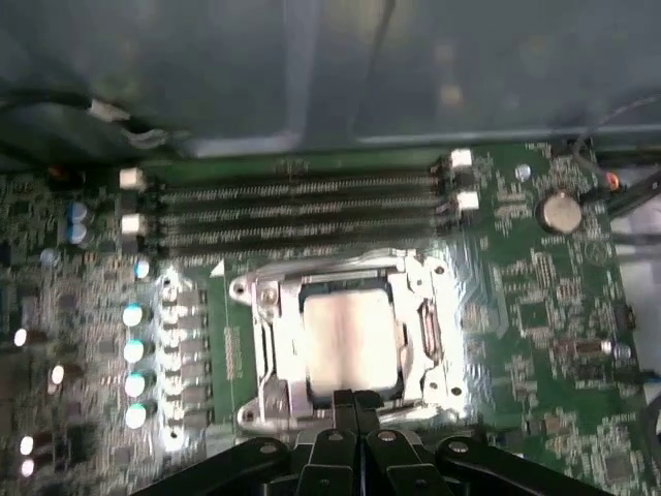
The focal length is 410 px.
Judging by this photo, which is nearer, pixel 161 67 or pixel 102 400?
pixel 161 67

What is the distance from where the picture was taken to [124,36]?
11.7 centimetres

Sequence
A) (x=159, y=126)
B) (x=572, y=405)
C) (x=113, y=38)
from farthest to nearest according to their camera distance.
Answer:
(x=572, y=405)
(x=159, y=126)
(x=113, y=38)

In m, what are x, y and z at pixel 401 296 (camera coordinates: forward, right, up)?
(0.186, 0.033, -0.020)

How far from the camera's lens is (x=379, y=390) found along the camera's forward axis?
7.04 inches

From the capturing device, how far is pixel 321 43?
125mm

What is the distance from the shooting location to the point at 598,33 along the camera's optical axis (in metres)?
0.132

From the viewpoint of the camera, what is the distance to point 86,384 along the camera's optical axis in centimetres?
17.3

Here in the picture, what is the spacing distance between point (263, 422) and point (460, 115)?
0.160m

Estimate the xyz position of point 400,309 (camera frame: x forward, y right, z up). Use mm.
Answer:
(185, 32, -26)

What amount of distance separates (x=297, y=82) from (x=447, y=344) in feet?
0.430

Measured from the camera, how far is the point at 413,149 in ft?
0.667

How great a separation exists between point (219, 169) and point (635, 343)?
0.224 metres

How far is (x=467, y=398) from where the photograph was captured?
18.8cm

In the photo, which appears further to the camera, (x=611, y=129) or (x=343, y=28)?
(x=611, y=129)

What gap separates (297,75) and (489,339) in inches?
5.67

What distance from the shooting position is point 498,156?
21.0cm

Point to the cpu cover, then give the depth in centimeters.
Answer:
(423, 310), 18.7 centimeters
